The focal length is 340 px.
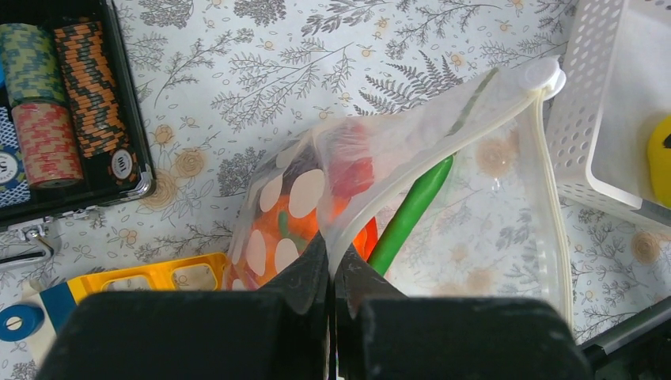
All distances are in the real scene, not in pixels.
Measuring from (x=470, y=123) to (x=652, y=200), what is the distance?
0.42m

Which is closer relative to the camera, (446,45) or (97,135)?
(97,135)

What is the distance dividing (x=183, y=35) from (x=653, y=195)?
0.58 metres

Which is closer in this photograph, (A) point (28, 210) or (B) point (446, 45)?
(A) point (28, 210)

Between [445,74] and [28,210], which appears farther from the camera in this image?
[445,74]

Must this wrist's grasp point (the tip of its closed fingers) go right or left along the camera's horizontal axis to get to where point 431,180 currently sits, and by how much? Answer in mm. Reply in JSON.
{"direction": "right", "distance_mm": 55}

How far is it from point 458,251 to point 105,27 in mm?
419

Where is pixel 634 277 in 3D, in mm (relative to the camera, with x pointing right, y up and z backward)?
(356, -100, -402)

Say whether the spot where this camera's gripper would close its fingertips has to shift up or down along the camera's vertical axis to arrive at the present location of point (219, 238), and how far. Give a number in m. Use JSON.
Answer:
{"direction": "down", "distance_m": 0.026}

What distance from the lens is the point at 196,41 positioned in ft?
1.17

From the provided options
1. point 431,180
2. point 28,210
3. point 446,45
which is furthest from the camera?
point 446,45

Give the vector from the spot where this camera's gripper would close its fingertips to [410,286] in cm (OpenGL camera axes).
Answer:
(8.0, -8.0, -21.4)

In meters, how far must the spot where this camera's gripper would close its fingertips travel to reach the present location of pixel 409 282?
0.24

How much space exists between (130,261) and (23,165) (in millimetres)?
122

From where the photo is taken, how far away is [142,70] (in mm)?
346

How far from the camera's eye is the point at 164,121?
1.128 feet

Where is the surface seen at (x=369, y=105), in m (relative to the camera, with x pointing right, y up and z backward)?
(0.035, 0.097, -0.376)

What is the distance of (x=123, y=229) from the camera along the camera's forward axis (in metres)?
0.33

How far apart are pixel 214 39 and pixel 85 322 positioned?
1.266 ft

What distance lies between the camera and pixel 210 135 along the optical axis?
0.35 meters

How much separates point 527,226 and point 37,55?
1.695 feet

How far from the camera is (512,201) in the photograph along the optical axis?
39.1cm

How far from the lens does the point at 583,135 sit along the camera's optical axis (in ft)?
1.08

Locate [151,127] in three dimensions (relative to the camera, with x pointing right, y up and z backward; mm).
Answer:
(-188, 66, -342)

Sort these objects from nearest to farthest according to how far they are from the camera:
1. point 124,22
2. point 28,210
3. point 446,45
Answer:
1. point 28,210
2. point 124,22
3. point 446,45

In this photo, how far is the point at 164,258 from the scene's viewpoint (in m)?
0.33

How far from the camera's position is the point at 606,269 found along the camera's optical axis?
398 mm
